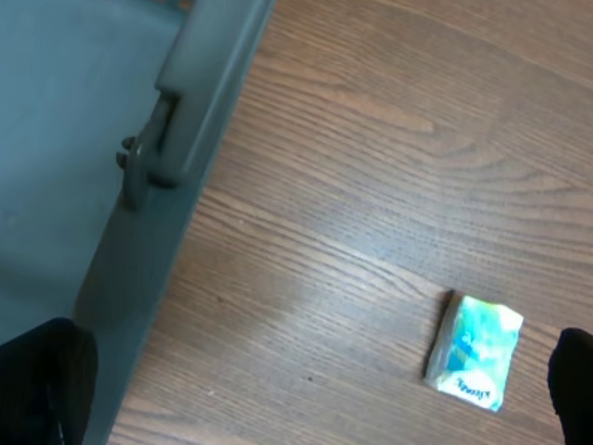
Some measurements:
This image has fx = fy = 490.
Query: will need to grip the green packet, how wide is it
(in inches) Round it. Reply in plain English.
Result: The span of the green packet from edge to edge is 2 inches.
Query: Tell me the distance from the viewpoint to the grey basket. (in inches) Round it. Reply in plain English.
Result: The grey basket appears at a camera distance of 15 inches.
